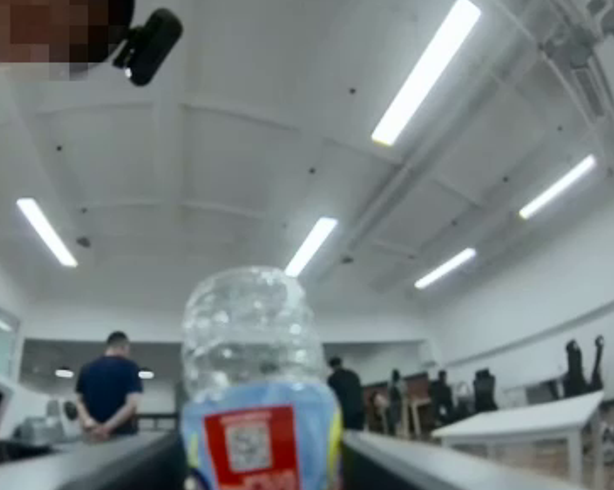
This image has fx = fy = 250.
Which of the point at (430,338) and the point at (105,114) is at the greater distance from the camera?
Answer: the point at (430,338)
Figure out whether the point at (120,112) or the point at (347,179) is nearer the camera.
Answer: the point at (120,112)
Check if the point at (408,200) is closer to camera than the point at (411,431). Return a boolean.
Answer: true
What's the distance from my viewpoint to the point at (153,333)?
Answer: 3.26 metres
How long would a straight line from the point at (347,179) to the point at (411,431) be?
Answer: 5.39 metres
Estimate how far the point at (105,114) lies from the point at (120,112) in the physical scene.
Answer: 0.16 metres
